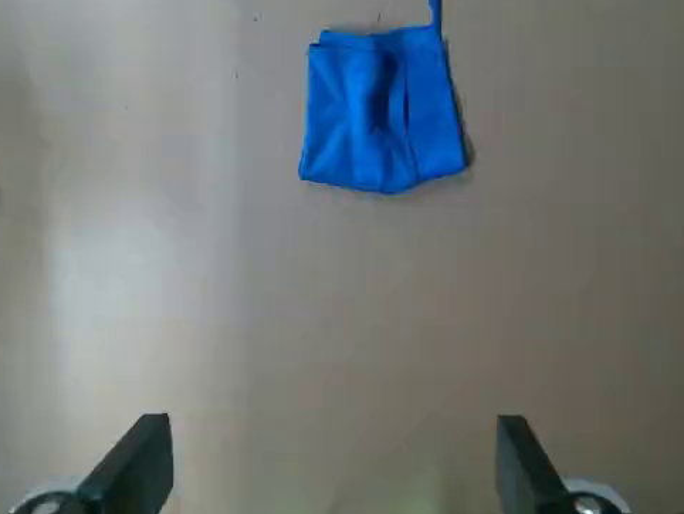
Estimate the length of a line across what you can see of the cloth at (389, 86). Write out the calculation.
Real span ≈ 13.7 cm
Opposite edges: (309, 99), (449, 78)
Span in pixels = √((449 - 309)² + (99 - 78)²) = 142 px
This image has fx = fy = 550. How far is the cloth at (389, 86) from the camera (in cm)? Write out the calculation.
Depth = focal length · real span / span in pixels = 550 · 13.7 / 142 = 53.1 cm
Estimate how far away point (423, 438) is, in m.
0.635
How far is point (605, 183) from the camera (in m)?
0.560
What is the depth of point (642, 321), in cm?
59.8
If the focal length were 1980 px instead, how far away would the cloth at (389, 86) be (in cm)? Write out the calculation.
Depth = focal length · real span / span in pixels = 1980 · 13.7 / 142 = 191.0 cm
